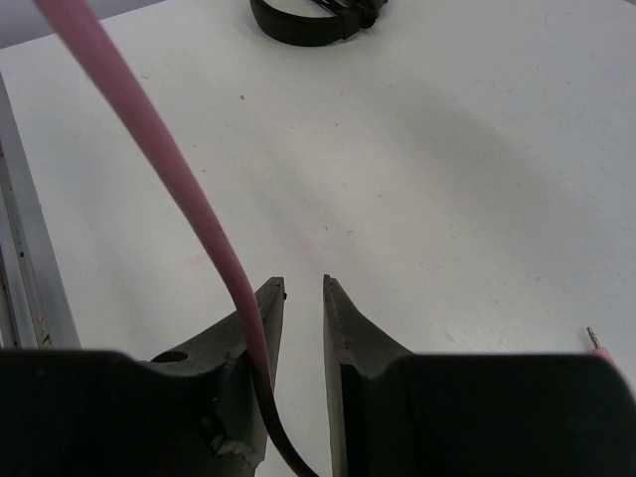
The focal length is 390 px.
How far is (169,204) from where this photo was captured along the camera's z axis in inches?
12.74

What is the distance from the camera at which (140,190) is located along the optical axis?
333 mm

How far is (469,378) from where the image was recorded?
0.033m

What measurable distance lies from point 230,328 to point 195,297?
19.2 cm

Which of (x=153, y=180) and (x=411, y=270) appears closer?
(x=411, y=270)

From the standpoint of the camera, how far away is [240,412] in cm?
8.3

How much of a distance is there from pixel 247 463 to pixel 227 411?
0.033 m

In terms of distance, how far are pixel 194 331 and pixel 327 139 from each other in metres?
0.207

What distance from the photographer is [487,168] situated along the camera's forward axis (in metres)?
0.336

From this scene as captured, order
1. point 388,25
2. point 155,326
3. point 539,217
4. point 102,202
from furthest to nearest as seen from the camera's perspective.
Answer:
point 388,25 → point 102,202 → point 539,217 → point 155,326

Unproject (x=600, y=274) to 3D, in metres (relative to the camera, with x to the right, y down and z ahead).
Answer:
(0.203, 0.022, 0.277)

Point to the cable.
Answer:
(159,148)

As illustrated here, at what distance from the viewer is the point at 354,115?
379mm

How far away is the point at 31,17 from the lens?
482 mm

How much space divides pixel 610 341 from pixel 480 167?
0.164 metres

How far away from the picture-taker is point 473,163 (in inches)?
13.37

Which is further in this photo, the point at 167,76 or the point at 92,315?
the point at 167,76

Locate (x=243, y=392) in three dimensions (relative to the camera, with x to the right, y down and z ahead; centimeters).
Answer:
(-1.7, 3.3, 8.7)
